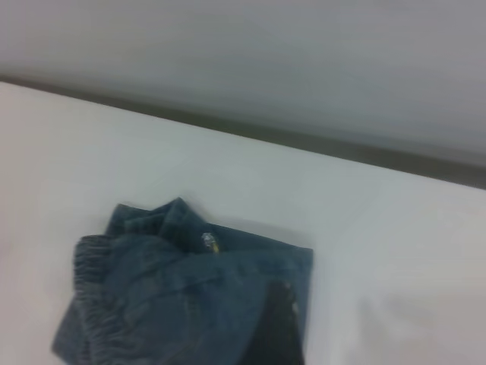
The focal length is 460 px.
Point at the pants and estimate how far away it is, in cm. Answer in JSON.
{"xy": [175, 304], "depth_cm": 49.0}
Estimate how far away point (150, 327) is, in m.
0.486
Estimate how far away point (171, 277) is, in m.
0.498
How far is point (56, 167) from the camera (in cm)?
60.8
